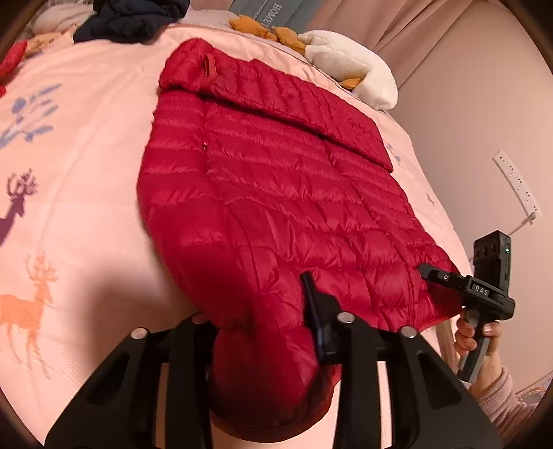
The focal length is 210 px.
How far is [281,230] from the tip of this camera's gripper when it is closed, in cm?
3.6

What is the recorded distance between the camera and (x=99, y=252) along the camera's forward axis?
0.101 meters

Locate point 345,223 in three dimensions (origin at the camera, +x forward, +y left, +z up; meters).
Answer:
(0.192, -0.067, 0.002)

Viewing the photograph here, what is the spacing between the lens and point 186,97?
206mm

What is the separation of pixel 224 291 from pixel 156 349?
0.127ft

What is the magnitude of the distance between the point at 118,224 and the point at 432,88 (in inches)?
72.92

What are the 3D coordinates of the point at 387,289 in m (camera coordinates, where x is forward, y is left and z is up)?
(0.159, -0.097, -0.055)

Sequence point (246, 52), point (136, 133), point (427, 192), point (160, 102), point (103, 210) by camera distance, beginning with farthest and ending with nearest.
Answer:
point (427, 192) > point (246, 52) > point (160, 102) > point (136, 133) > point (103, 210)

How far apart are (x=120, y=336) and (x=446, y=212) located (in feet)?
4.752

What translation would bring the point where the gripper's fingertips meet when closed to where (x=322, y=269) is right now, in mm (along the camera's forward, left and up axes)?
(21, -36, 2)

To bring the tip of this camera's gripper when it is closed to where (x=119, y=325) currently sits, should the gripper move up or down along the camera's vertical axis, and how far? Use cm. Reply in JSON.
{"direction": "down", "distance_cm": 2.1}

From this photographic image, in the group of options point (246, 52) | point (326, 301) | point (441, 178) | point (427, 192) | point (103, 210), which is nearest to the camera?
point (326, 301)

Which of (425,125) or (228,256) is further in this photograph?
(425,125)

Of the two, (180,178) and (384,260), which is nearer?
(180,178)

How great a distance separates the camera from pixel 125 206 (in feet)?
0.424

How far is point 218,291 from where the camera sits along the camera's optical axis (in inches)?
3.37

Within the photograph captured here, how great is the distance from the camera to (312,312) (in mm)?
83

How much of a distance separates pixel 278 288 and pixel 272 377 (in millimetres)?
43

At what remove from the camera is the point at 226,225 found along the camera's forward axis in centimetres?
11.7

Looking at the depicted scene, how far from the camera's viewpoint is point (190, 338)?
2.60 inches

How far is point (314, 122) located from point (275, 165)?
0.122m

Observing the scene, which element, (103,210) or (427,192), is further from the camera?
(427,192)

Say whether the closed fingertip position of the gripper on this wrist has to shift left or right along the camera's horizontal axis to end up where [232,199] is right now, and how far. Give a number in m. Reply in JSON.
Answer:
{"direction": "left", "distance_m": 0.029}

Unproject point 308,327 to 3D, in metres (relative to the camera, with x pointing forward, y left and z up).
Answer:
(0.080, -0.014, -0.042)

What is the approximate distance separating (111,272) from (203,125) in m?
0.168

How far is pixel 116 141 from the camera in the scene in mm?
156

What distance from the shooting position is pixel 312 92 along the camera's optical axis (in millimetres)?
314
